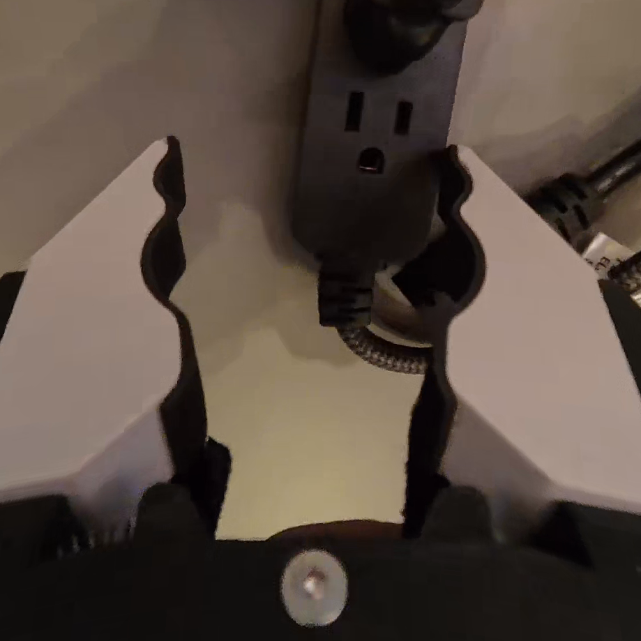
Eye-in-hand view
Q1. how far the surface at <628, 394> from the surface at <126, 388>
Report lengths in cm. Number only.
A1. 6.4

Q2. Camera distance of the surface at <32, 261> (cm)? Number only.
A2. 9.2

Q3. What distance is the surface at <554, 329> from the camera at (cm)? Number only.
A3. 8.4

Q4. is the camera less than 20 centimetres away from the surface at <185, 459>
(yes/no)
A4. yes

